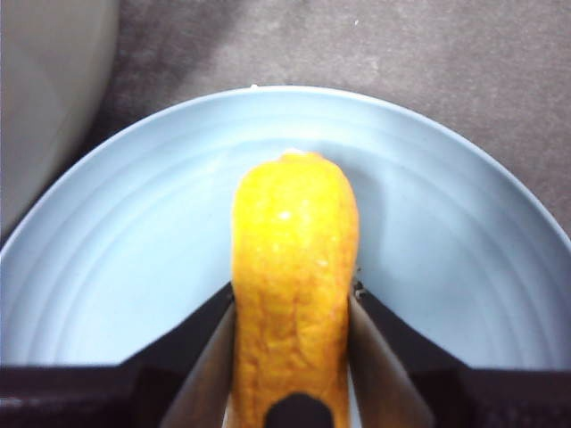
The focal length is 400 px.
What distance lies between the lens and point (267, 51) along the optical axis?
174 mm

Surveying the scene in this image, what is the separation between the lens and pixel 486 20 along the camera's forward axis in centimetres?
16.4

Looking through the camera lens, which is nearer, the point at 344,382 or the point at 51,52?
the point at 344,382

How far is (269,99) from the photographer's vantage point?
142 millimetres

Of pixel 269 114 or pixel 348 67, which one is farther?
pixel 348 67

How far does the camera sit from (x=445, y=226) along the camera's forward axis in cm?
13.8

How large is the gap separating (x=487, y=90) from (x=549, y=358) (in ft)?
0.320

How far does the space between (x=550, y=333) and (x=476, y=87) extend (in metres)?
0.092

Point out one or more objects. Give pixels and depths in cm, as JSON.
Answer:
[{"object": "plate", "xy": [446, 224], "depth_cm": 13.8}, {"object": "corn", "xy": [293, 259], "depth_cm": 10.5}]

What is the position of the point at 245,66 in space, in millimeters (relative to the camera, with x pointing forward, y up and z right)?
(174, 63, -20)

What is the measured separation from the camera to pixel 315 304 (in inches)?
4.16

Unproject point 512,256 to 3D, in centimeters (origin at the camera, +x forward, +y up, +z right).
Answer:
(12.9, -1.4, 7.0)

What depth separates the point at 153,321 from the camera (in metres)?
0.145

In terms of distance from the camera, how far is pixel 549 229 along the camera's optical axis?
119mm

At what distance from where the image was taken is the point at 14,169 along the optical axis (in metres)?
0.129

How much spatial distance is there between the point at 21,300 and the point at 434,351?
13.6cm

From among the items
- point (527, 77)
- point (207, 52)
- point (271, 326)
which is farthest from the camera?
point (207, 52)

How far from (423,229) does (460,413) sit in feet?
0.277
